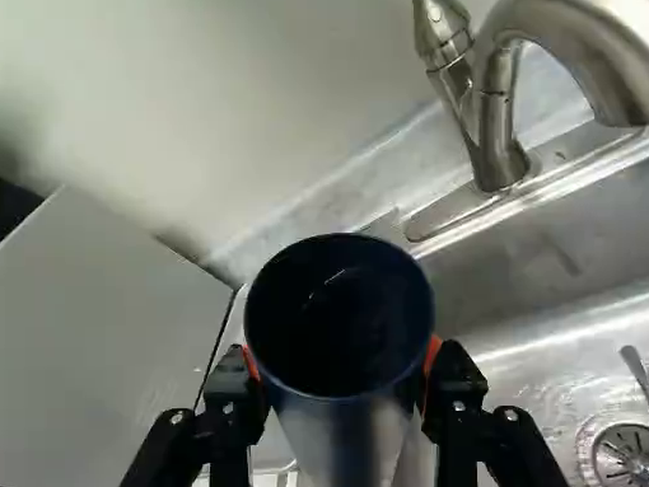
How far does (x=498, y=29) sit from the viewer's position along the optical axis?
0.169 metres

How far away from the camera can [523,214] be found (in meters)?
0.316

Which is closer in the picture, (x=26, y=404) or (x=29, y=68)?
(x=26, y=404)

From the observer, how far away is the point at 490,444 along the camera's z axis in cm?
10.2

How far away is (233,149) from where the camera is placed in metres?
0.473

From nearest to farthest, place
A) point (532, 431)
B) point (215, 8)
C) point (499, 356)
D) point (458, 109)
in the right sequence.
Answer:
point (532, 431) < point (458, 109) < point (215, 8) < point (499, 356)

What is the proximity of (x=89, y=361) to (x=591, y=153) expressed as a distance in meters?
0.595

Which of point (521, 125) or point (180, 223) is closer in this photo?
point (521, 125)

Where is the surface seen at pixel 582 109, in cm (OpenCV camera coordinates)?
(29.9, -15.5, 34.9)

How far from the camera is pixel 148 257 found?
0.486 metres

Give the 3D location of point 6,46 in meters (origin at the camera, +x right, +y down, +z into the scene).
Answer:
(-0.391, -0.242, 0.405)

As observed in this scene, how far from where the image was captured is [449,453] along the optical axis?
0.313ft

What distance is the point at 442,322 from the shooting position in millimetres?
430

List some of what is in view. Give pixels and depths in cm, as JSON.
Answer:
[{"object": "microwave", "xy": [76, 351], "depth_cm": 36.0}, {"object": "drain strainer", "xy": [638, 467], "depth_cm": 26.8}, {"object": "faucet", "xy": [608, 37], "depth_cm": 10.7}, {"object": "dark cup", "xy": [342, 438], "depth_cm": 10.1}]

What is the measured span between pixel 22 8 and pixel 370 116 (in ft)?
1.389

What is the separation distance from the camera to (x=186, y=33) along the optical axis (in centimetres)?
38.3

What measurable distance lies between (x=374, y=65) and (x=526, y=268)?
0.306m

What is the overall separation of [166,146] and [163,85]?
8.6 cm
